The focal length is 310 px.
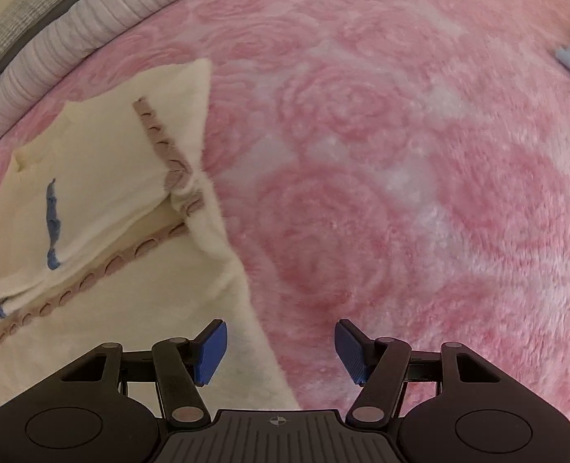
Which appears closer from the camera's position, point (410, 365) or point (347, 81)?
point (410, 365)

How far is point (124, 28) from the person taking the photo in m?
0.365

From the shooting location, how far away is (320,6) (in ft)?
0.946

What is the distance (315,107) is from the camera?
23.2cm

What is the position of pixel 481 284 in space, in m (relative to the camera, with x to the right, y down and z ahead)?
(0.120, 0.030, 0.157)

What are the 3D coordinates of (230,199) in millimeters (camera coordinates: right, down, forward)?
(-39, -23, 216)

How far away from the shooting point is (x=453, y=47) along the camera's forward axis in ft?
0.755

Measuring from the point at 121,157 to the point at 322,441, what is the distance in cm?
29.5

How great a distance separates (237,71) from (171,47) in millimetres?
134

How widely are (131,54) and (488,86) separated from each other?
1.422 feet

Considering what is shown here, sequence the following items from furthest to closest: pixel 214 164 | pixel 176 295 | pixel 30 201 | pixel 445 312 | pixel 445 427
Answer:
pixel 30 201
pixel 214 164
pixel 176 295
pixel 445 312
pixel 445 427

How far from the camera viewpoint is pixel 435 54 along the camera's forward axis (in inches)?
9.07

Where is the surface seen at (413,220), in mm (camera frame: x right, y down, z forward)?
(81, -8, 182)

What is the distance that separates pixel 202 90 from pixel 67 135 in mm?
205

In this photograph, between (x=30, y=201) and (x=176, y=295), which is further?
(x=30, y=201)

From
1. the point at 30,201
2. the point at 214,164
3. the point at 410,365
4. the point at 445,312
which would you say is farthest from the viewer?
the point at 30,201

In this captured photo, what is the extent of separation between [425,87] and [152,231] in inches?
9.88

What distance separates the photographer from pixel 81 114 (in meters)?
0.318

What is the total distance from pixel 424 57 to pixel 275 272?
0.237 meters

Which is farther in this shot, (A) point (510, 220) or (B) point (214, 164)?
(B) point (214, 164)

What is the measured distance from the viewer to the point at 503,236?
16.3 cm

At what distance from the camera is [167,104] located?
27.5 centimetres

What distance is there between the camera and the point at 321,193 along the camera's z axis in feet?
0.665
